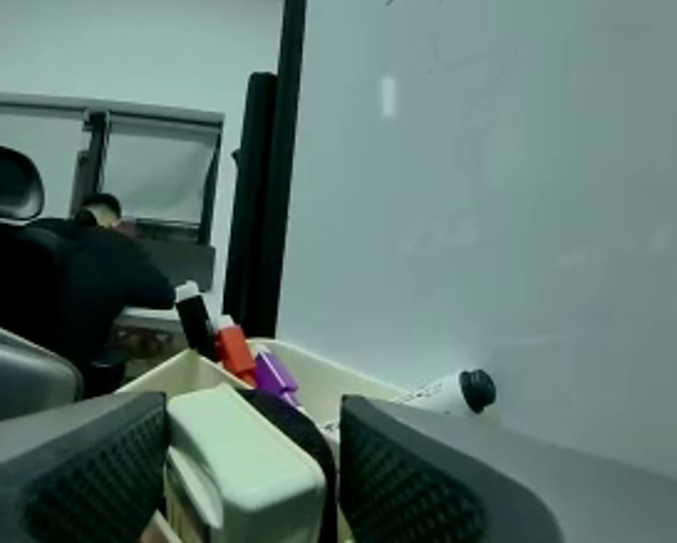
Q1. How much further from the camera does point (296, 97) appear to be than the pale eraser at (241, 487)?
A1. ~0.130 metres

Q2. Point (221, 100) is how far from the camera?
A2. ~1.921 metres

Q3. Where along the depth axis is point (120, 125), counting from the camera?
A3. ~1.865 metres

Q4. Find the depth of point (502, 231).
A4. ~0.133 metres

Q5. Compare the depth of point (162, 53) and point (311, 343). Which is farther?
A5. point (162, 53)

